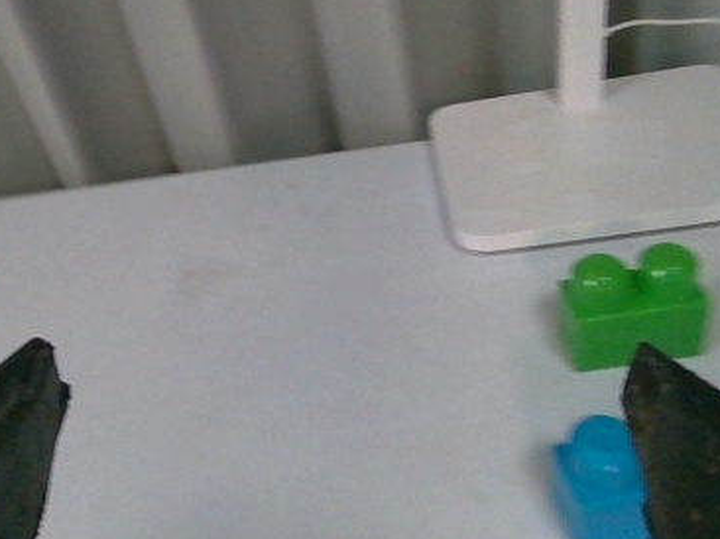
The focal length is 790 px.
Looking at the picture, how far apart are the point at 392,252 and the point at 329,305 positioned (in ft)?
0.205

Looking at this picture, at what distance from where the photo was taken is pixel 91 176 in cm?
66.8

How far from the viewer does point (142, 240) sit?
1.887 feet

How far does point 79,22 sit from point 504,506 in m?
0.480

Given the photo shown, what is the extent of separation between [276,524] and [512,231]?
0.227m

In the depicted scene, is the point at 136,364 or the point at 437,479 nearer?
the point at 437,479

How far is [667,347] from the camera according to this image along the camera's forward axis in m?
0.408

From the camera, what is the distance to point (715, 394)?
0.093 meters

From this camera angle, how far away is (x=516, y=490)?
37.5cm

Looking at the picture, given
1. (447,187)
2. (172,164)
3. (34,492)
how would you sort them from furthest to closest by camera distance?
1. (172,164)
2. (447,187)
3. (34,492)

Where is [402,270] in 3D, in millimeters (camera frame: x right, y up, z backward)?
(26, 0, -509)

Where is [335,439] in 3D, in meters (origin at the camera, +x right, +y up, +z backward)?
(-0.014, -0.087, -0.411)

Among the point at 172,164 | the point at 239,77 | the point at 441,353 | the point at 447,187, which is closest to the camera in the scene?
the point at 441,353

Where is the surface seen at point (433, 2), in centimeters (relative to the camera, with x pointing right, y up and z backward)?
(5.5, 20.3, -59.7)

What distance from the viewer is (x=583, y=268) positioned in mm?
401

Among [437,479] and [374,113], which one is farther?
[374,113]

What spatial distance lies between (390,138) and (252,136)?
11.8cm

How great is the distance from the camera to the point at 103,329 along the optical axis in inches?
19.77

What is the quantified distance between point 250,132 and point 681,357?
0.389 meters

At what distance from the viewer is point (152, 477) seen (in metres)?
0.406

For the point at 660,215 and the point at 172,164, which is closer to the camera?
the point at 660,215

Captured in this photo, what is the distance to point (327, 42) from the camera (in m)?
0.608

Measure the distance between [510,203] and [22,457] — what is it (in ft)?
1.501
